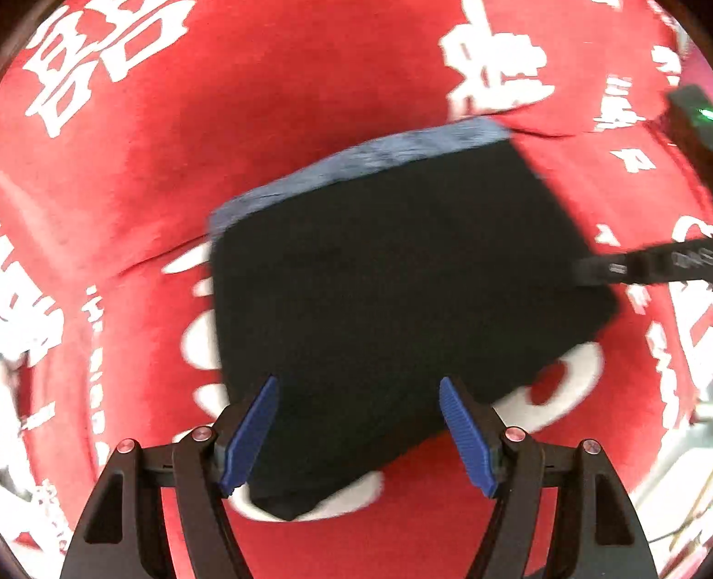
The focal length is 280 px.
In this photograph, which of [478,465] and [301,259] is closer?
[478,465]

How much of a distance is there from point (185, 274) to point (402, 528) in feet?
1.01

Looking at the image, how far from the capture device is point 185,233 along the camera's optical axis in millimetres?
262

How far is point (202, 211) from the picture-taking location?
0.25 m

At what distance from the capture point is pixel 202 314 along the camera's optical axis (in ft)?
0.77

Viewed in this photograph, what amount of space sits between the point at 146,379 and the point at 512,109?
0.54 m

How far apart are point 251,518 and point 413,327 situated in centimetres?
20.1

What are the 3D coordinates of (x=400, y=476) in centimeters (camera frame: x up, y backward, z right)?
(-13.4, -16.9, 3.2)

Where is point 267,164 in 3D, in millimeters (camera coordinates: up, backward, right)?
(116, -233, -81)

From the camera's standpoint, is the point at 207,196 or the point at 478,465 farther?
the point at 207,196

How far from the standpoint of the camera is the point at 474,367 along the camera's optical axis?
16.7 cm

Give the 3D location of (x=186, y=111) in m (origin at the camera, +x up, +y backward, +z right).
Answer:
(0.147, -0.165, -0.138)

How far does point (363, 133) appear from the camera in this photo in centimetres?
23.7

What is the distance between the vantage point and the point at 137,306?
0.25 m

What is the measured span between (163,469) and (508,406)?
209 mm

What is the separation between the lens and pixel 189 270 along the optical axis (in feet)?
0.85

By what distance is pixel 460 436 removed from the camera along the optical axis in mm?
85

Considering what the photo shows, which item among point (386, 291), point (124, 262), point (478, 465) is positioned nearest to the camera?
point (478, 465)

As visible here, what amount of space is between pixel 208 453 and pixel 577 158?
496mm

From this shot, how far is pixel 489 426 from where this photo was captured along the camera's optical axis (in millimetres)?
76

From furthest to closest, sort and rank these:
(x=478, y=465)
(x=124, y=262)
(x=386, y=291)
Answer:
(x=124, y=262) → (x=386, y=291) → (x=478, y=465)

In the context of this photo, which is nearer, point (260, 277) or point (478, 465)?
point (478, 465)
